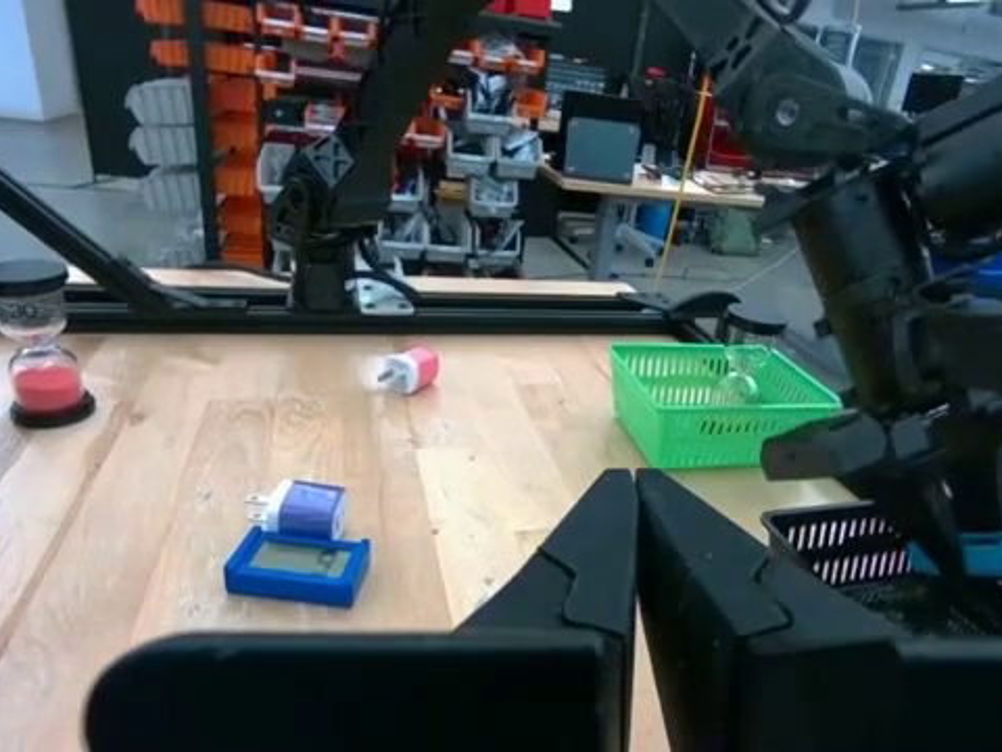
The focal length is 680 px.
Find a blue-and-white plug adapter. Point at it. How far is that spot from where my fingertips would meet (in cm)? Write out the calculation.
Where the fingertips would meet: pixel (629, 493), depth ≈ 10.9 cm
Blue-and-white plug adapter: pixel (303, 510), depth ≈ 35.3 cm
Ahead = object depth - fingertip depth = 35.3 - 10.9 = 24.4 cm
Right of the fingertips ≈ -14.7 cm
Down from the fingertips ≈ 5.1 cm
Total distance = √(ahead² + right² + down²) = √(24.4² + (-14.7)² + 5.1²) = 28.9 cm
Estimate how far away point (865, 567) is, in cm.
38.3
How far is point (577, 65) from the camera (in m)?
3.81
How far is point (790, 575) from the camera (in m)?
0.07
